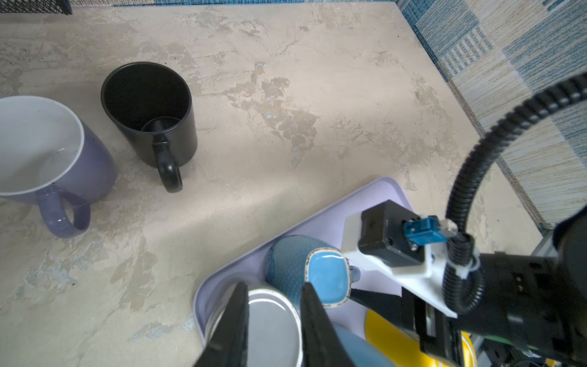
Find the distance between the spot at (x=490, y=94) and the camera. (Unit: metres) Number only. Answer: 0.542
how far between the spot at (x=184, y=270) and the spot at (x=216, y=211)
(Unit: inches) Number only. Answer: 3.1
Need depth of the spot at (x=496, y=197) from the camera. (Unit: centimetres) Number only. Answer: 48.1
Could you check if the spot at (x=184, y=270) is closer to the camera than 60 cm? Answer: yes
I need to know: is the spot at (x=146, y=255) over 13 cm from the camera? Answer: yes
